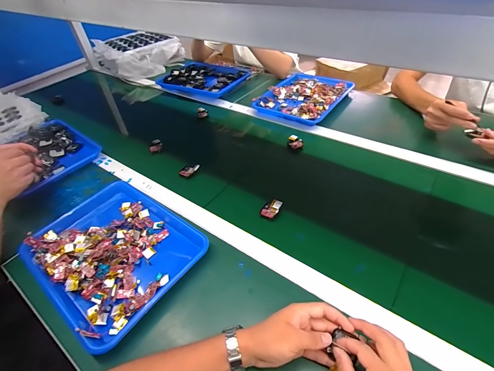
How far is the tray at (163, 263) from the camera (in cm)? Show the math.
Endpoints: (85, 348), (202, 233)
True size ≈ 33.6 cm
Size in pixels = sqrt((202 - 85)^2 + (348 - 233)^2) = 164 px
Focal length ≈ 270 px
Depth = focal length * true size / size in pixels = 270 * 33.6 / 164 = 55.3 cm
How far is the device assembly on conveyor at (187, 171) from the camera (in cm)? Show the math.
Endpoints: (181, 176), (197, 164)
True size ≈ 5.4 cm
Size in pixels = sqrt((197 - 181)^2 + (176 - 164)^2) = 20 px
Depth = focal length * true size / size in pixels = 270 * 5.4 / 20 = 72.9 cm
